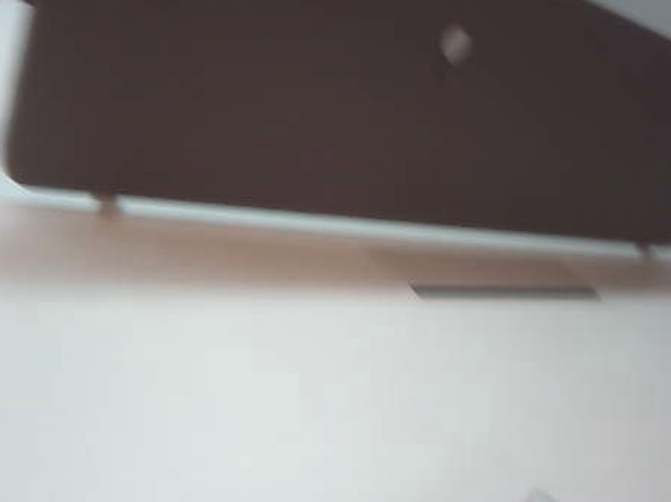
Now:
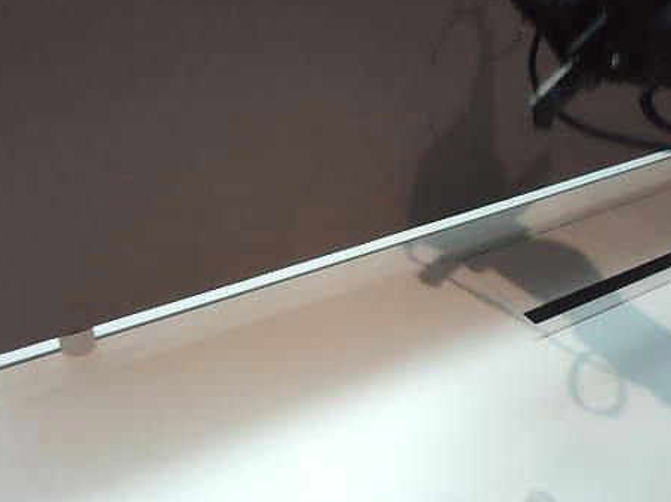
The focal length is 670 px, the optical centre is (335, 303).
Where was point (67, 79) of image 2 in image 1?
[179, 18]
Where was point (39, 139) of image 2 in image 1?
[148, 48]
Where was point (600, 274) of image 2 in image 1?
[465, 283]
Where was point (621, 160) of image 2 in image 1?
[494, 226]
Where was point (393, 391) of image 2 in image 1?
[316, 297]
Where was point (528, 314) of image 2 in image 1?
[414, 288]
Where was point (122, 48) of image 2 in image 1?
[216, 12]
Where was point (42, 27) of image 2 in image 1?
out of view
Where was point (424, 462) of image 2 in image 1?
[330, 334]
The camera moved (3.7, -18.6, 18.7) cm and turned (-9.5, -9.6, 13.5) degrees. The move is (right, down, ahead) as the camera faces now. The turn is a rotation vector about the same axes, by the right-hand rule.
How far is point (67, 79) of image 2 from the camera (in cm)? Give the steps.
In image 1: (179, 18)
Lens distortion: small
With the camera's turn undone = (179, 18) rotated by (9.5, 9.6, -13.5) degrees = (207, -76)
Parallax in y = -76 - 79 = -155 px
Pixels from centre = -76 - 303 = -379 px
Depth = (focal length * move down - pixels from centre * move ahead) / parallax = (670 * (-18.6) - (-379) * 18.7) / (-155) = (-12462 - (-7087.3)) / (-155) = -5374.7 / (-155) = 34.7 cm
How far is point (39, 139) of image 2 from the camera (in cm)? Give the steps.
In image 1: (148, 48)
Lens distortion: small
With the camera's turn undone = (148, 48) rotated by (9.5, 9.6, -13.5) degrees = (186, -33)
Parallax in y = -33 - 139 = -172 px
Pixels from centre = -33 - 303 = -336 px
Depth = (focal length * move down - pixels from centre * move ahead) / parallax = (670 * (-18.6) - (-336) * 18.7) / (-172) = (-12462 - (-6283.2)) / (-172) = -6178.8 / (-172) = 35.9 cm
